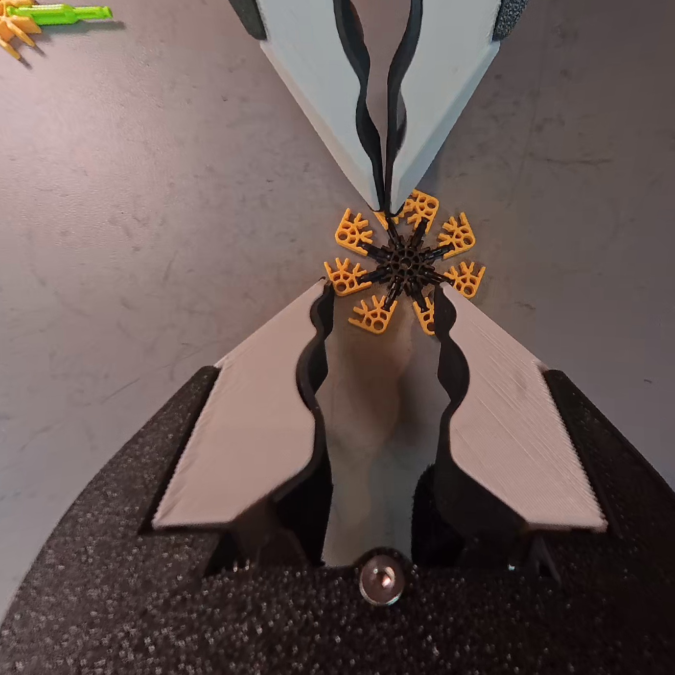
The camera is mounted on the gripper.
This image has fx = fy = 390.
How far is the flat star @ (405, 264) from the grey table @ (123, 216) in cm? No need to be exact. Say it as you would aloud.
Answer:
Eleven centimetres.
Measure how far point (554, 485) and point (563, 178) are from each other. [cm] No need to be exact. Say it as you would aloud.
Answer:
Fourteen centimetres.
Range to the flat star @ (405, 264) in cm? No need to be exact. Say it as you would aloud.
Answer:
Fifteen centimetres.
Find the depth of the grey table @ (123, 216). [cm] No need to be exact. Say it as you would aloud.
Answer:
Sixteen centimetres.
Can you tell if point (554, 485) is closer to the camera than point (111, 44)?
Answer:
Yes.
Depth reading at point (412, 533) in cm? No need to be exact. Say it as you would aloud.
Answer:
Fourteen centimetres.
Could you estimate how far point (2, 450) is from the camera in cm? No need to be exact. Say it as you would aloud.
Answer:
Sixteen centimetres.
